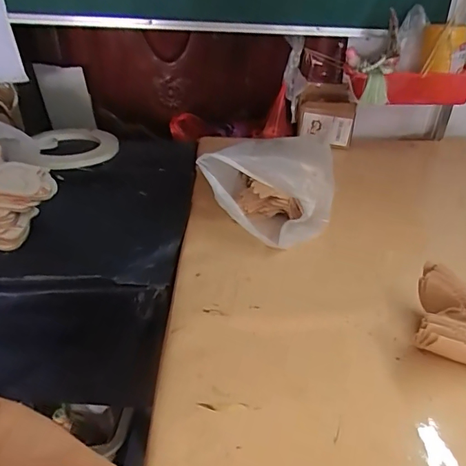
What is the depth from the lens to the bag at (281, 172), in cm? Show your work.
Edges: (196, 164), (333, 165)
True span parallel to the image plane ≈ 27.2 cm
Span in pixels = √((333 − 196)² + (165 − 164)²) = 137 px
Focal length ≈ 430 px
Depth = focal length × true span / span in pixels = 430 × 27.2 / 137 = 85.4 cm
